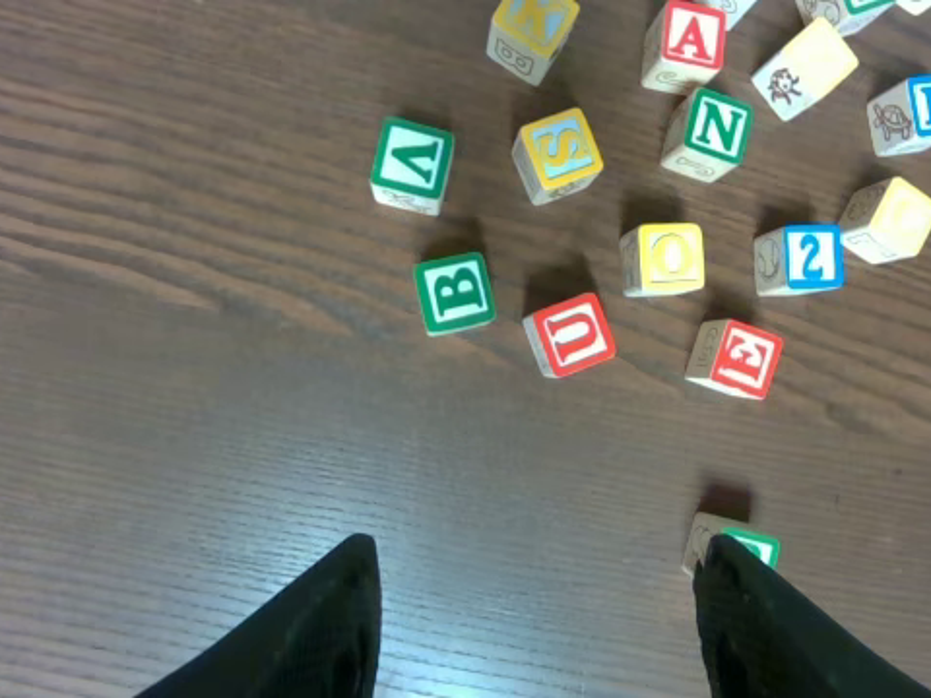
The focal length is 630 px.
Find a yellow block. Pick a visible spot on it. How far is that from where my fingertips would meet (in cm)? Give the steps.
Where the fingertips would meet: at (528, 572), depth ≈ 9.5 cm
Yellow block: at (821, 55), depth ≈ 29.6 cm
Ahead = object depth - fingertip depth = 29.6 - 9.5 = 20.1 cm
Right of the fingertips ≈ 13.7 cm
Down from the fingertips ≈ -17.3 cm
Distance = √(ahead² + right² + down²) = √(20.1² + 13.7² + (-17.3)²) = 29.8 cm
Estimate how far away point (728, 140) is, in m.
0.288
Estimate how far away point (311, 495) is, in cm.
28.4
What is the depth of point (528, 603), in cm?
29.9
